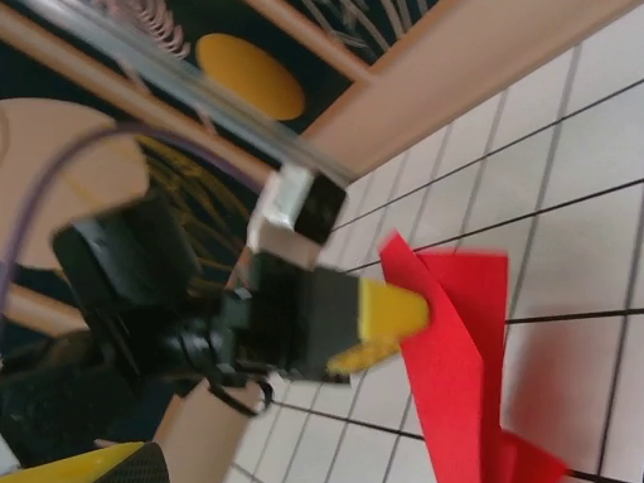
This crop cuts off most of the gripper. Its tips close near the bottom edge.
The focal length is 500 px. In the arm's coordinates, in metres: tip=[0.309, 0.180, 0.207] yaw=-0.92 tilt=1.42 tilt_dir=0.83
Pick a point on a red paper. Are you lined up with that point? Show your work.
Red paper: at (498, 478)
Going straight down, the gripper lands: below the image
Error right in the image: about -0.082 m
Error up in the image: about 0.076 m
Image right, in the arm's axes = (cos(yaw), sin(yaw)) = (cos(-0.92), sin(-0.92)) = (0.606, -0.796)
Image up, in the arm's axes = (-sin(yaw), cos(yaw)) = (0.796, 0.606)
Move = error right * image right + error up * image up = -0.082 * (0.606, -0.796) + 0.076 * (0.796, 0.606) = (0.011, 0.111) m
Goal = tip + move = (0.309, 0.180) + (0.011, 0.111) = (0.320, 0.291) m
Length of the move = sqrt(0.011^2 + 0.111^2) = 0.112 m
Lined up (within 0.02 m)? 0.112 >= 0.02, so no
